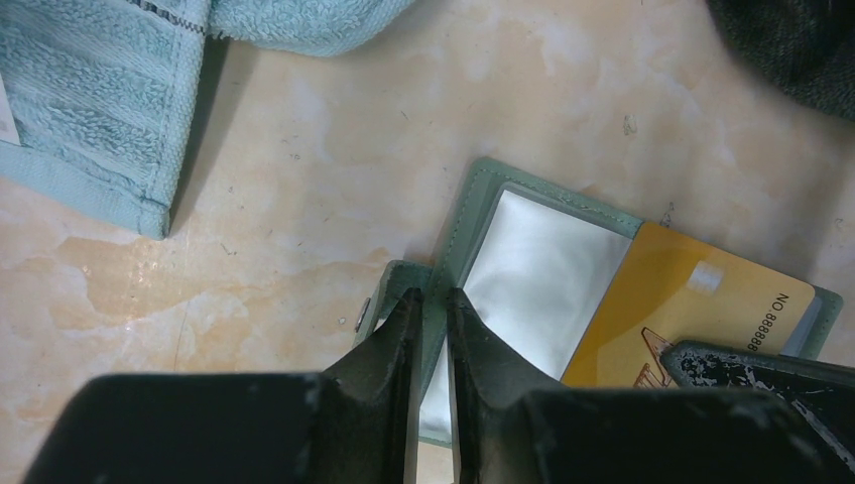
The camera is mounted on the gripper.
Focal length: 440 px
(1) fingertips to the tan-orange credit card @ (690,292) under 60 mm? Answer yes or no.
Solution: No
